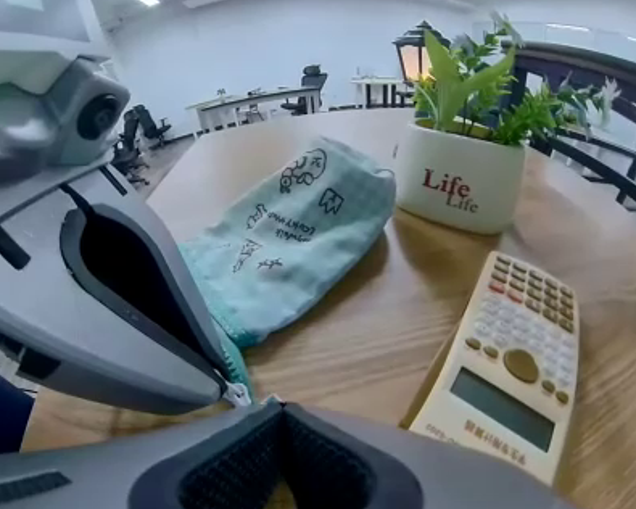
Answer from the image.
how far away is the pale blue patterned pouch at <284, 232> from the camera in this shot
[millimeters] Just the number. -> 180
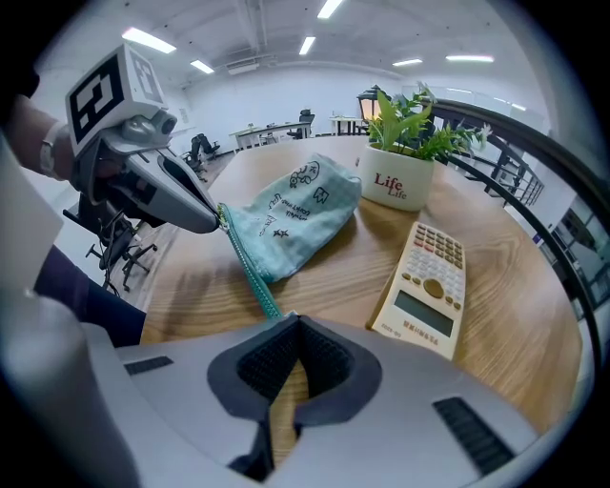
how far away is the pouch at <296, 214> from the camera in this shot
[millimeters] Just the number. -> 169
